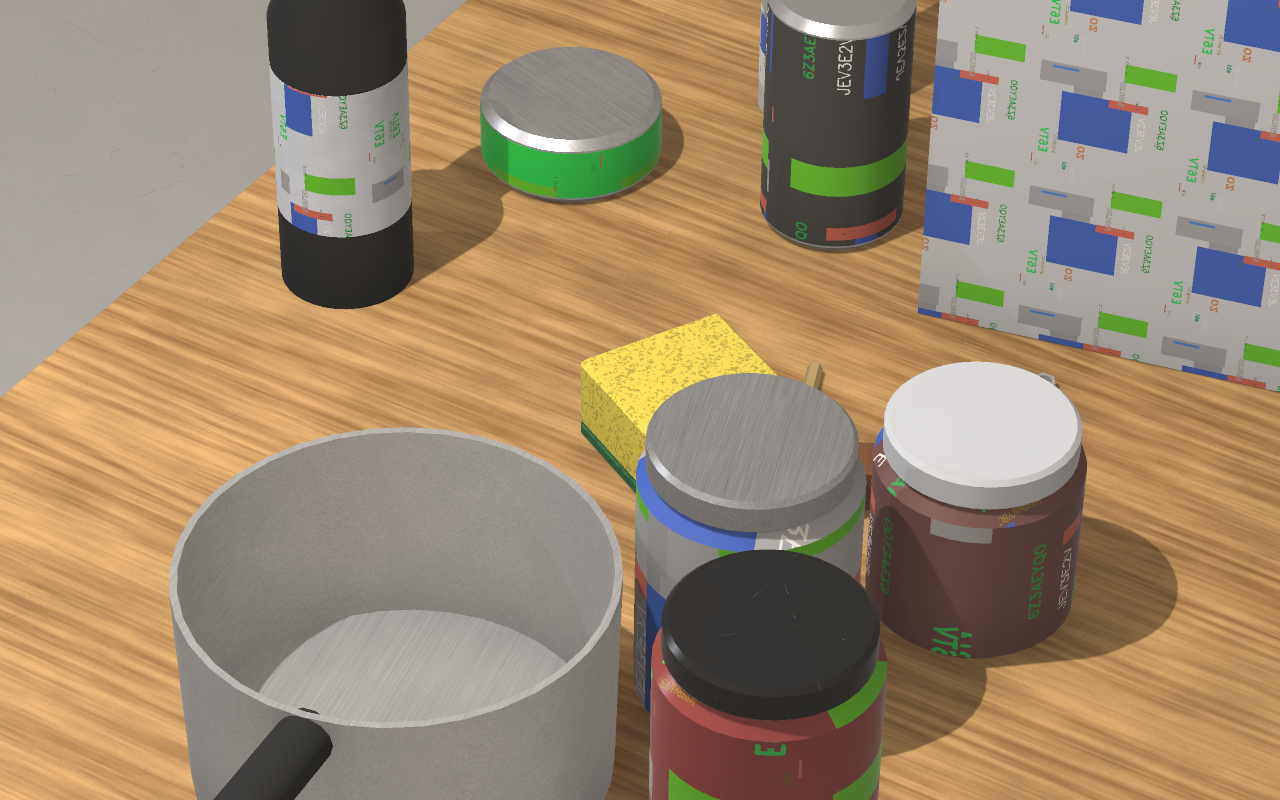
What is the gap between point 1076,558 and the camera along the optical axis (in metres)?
1.553

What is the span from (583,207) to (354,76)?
0.176m

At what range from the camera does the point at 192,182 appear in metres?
3.013

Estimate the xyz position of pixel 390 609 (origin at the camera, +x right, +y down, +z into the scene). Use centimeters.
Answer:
(-10.1, 8.5, 156.5)

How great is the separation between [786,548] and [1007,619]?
0.136m

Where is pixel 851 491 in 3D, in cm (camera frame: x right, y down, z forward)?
(8.0, 3.5, 145.8)

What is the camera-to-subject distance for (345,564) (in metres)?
1.546

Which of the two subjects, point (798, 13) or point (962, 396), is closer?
point (962, 396)

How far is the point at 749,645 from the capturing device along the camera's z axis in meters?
1.337

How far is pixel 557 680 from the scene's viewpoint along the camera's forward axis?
1.402 meters

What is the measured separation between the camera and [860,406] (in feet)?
5.503

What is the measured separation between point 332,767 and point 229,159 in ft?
5.527

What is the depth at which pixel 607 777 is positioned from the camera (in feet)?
4.873

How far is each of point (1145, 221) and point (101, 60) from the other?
1.637 meters

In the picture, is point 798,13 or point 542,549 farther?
point 798,13

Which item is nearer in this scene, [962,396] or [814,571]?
[814,571]

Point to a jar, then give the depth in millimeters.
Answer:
(976,510), 1502 millimeters

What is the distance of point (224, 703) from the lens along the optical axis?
140.8 cm
